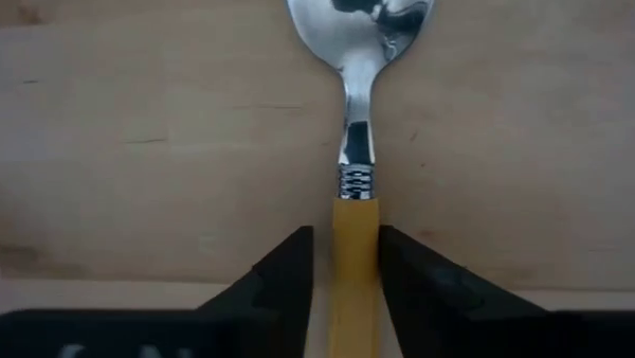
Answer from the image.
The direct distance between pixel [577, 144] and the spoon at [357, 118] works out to 0.066 m.
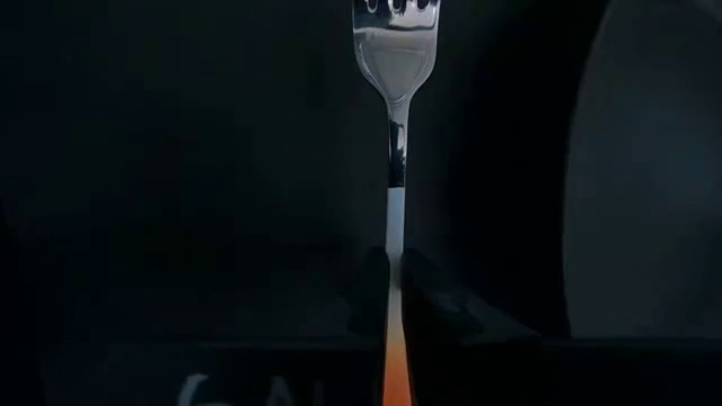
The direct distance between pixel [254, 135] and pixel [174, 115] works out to 0.021 m.
